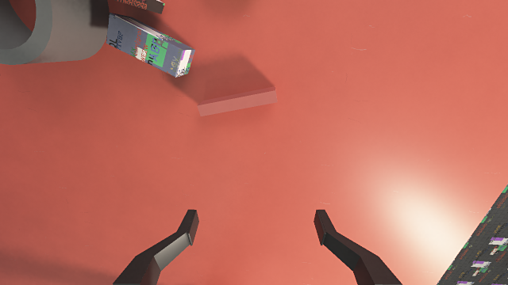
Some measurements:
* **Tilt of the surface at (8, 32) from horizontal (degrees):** 90
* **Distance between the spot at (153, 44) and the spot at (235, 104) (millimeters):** 73
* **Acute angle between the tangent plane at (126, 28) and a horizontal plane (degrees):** 1
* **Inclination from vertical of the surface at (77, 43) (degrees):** 0
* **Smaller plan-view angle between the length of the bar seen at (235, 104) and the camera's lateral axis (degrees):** 12
